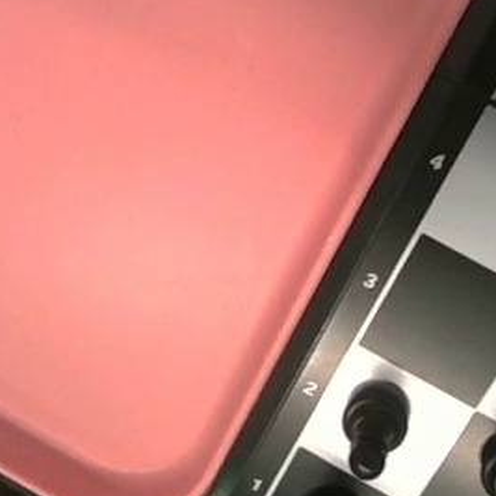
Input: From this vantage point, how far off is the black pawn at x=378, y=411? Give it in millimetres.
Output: It's 169 mm away.
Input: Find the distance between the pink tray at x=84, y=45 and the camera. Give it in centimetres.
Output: Around 18.3 cm.
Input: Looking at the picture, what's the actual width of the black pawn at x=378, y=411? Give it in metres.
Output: Around 0.014 m, I'd say.
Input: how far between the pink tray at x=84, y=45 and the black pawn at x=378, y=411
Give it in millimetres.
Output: Around 116 mm.
